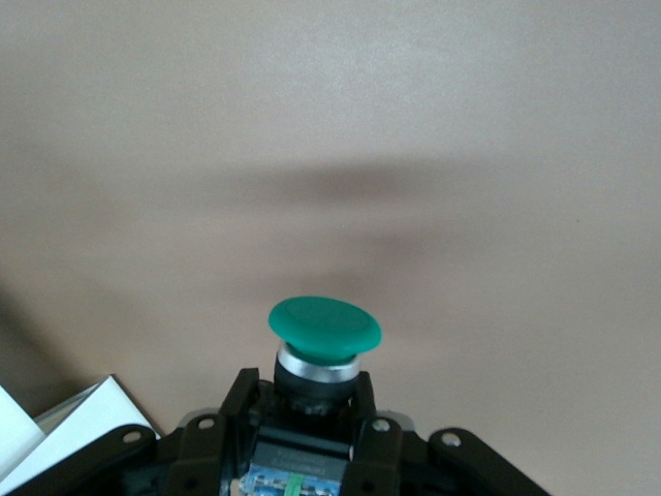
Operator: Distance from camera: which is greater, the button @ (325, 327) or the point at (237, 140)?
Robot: the point at (237, 140)
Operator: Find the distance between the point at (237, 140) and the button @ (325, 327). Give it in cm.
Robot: 22.4 cm
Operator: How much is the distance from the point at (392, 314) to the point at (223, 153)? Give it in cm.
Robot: 19.8 cm
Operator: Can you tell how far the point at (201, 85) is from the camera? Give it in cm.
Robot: 30.6 cm
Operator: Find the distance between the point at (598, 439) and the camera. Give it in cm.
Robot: 38.0 cm
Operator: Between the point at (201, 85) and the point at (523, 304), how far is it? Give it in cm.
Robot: 31.8 cm
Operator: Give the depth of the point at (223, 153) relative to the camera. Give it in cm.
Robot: 32.1 cm
